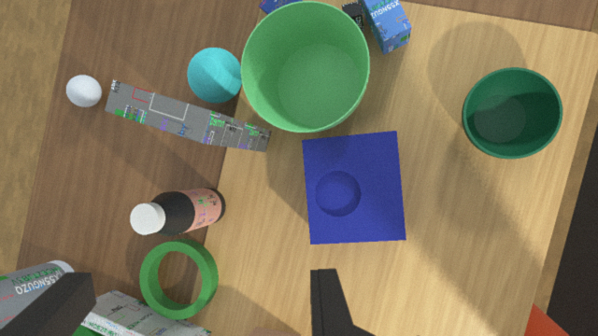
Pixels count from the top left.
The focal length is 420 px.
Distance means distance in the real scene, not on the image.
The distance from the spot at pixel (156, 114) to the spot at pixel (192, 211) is 13.1 cm.
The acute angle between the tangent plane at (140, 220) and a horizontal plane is 0 degrees.
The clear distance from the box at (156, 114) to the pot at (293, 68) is 1.5 cm.
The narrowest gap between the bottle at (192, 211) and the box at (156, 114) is 6.6 cm.
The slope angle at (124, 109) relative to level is 0 degrees.
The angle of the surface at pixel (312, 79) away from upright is 90 degrees.
